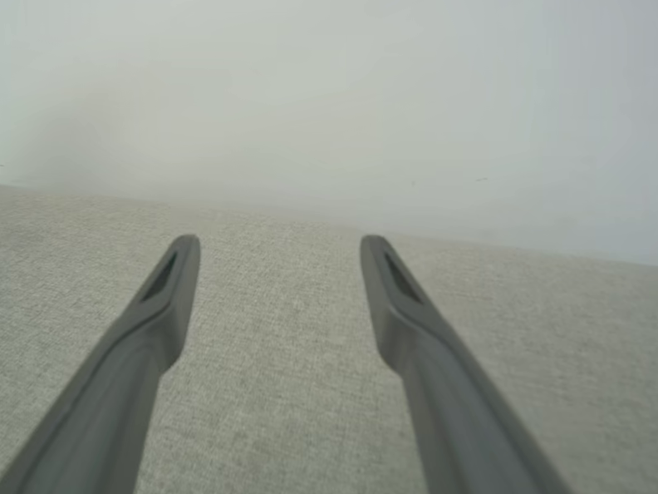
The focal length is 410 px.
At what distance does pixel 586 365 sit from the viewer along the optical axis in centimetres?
20.2

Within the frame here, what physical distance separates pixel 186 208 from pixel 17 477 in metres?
0.322

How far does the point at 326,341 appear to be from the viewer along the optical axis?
20.2 centimetres

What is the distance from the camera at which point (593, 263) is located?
29.8 cm

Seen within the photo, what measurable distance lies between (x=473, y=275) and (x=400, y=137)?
0.809 ft

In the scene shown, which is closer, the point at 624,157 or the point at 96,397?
the point at 96,397

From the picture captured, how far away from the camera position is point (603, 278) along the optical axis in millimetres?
277

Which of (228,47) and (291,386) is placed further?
(228,47)

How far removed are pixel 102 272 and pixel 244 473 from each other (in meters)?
0.164

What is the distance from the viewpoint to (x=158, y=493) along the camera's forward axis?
135mm

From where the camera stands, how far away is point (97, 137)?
0.558m

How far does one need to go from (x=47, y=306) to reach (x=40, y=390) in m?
0.065

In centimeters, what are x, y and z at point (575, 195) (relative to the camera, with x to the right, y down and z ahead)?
(26.1, -5.5, 46.1)

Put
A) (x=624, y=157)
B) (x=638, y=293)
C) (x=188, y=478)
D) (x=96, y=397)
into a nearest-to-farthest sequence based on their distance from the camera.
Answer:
(x=96, y=397) → (x=188, y=478) → (x=638, y=293) → (x=624, y=157)

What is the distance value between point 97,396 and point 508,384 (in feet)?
0.568

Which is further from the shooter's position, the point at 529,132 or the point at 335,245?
the point at 529,132

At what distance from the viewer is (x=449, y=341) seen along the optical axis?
0.078 meters

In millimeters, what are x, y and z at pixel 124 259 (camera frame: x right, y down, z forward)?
(-138, 8, 259)

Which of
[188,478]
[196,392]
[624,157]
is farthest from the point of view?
[624,157]

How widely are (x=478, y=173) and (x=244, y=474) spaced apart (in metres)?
0.414

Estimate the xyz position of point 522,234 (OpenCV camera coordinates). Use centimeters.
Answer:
(21.9, -1.6, 49.5)

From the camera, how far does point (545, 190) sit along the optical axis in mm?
465

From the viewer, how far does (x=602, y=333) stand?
22.4cm
